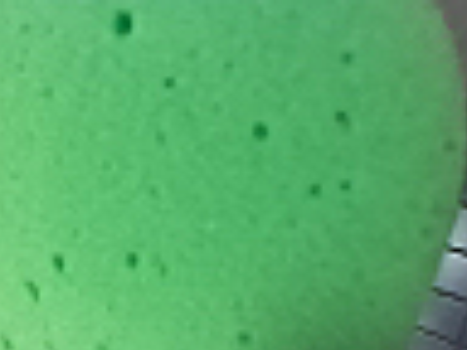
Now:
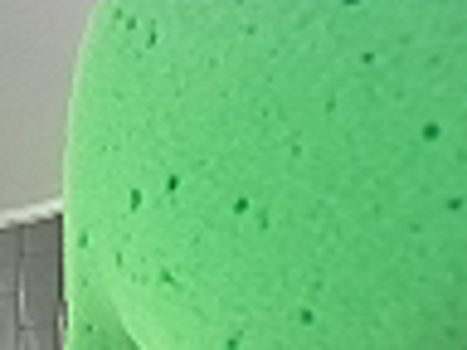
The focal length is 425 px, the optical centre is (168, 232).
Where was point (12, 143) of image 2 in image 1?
out of view
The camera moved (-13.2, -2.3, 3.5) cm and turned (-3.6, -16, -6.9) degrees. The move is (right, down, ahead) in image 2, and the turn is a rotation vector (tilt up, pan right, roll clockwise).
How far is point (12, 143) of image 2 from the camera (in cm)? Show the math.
Same point in image 1: out of view, so can't triangulate
Estimated depth ≈ 41.6 cm
